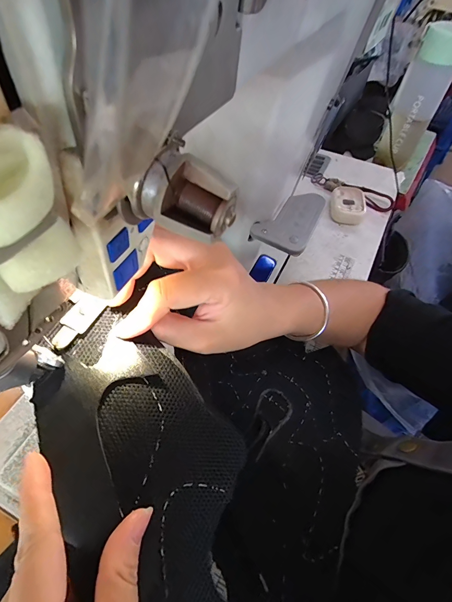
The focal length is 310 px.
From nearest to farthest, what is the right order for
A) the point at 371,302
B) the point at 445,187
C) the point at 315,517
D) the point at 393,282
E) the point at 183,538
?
the point at 183,538
the point at 315,517
the point at 371,302
the point at 393,282
the point at 445,187

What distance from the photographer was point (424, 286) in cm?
61.4

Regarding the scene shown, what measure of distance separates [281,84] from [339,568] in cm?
38.9

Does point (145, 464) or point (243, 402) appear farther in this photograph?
point (243, 402)

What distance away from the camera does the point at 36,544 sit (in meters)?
0.129

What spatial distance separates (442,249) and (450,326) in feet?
1.495

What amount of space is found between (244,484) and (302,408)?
9.1 centimetres

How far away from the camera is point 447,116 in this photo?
118.8 cm

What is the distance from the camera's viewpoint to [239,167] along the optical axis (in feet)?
1.078

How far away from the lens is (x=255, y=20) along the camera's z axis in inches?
7.02

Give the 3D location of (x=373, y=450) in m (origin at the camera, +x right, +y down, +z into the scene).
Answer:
(0.157, 0.159, 0.335)

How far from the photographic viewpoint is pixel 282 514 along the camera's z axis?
0.262 m

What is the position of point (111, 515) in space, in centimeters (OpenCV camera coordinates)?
(-5.9, 11.1, 16.3)

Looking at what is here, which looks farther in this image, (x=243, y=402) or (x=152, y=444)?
(x=243, y=402)

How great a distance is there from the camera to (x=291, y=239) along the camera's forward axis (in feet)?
1.248

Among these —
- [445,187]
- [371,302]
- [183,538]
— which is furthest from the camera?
[445,187]

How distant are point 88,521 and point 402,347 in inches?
12.02

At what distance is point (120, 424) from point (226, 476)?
67mm

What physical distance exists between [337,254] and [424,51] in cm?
43.5

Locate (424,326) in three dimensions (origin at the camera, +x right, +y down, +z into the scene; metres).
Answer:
(0.191, 0.024, 0.304)

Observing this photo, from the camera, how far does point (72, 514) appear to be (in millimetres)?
154

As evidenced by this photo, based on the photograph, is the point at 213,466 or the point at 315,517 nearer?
the point at 213,466

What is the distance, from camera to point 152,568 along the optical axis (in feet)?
0.525
